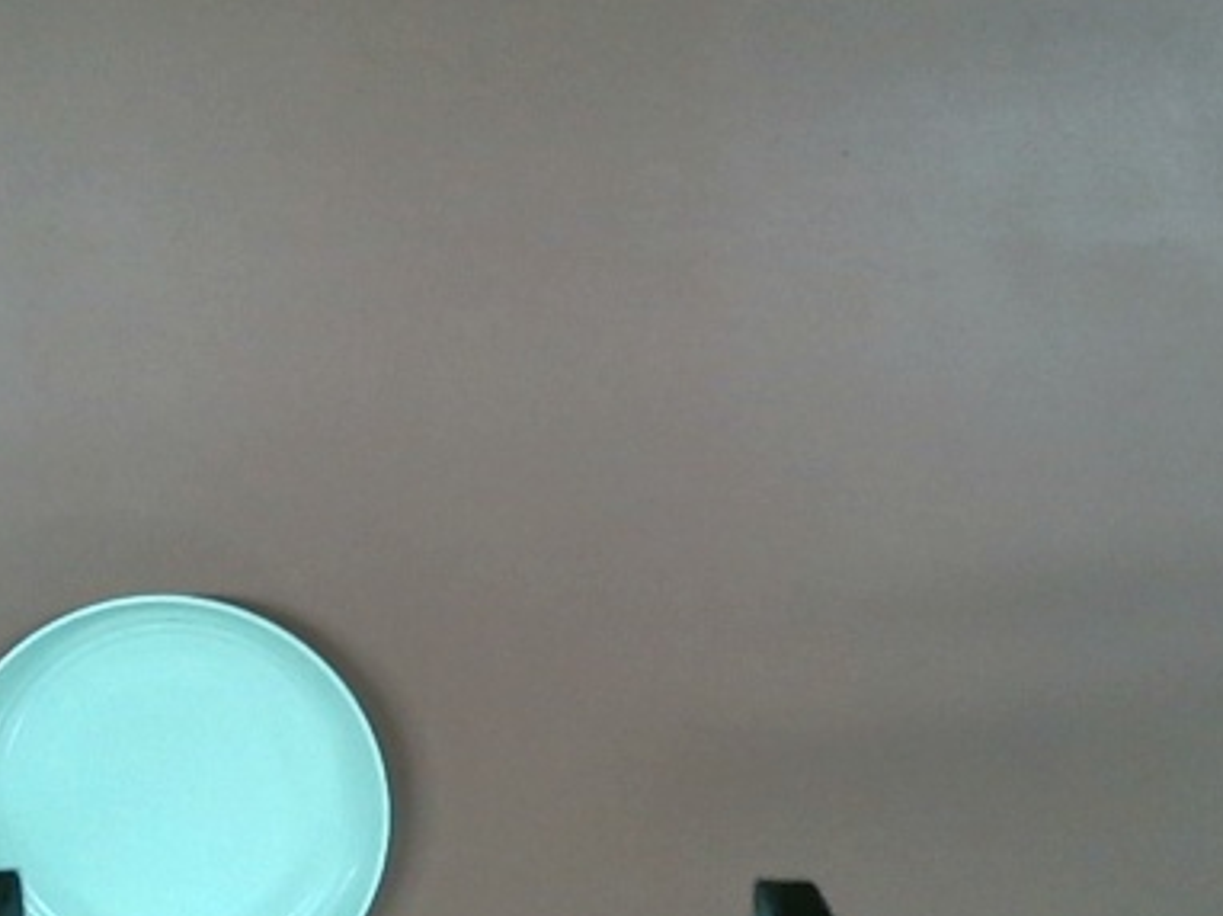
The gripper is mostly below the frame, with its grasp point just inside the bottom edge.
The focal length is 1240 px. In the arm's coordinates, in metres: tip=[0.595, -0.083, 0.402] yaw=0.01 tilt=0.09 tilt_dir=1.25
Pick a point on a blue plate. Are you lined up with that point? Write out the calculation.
Blue plate: at (171, 770)
Where the gripper would land: (425, 557)
Offset right in the picture ≈ -0.118 m
Offset up in the picture ≈ -0.096 m
Picture right, in the arm's axes = (cos(yaw), sin(yaw)) = (cos(0.01), sin(0.01)) = (1.000, 0.010)
Picture up, in the arm's axes = (-sin(yaw), cos(yaw)) = (-0.010, 1.000)
Move = offset right * picture right + offset up * picture up = -0.118 * (1.000, 0.010) + (-0.096) * (-0.010, 1.000) = (-0.117, -0.097) m
New position = tip + move = (0.595, -0.083) + (-0.117, -0.097) = (0.478, -0.180) m
Distance to move = sqrt((-0.117)^2 + (-0.097)^2) = 0.152 m
Lined up (within 0.02 m)? 0.152 >= 0.02, so no
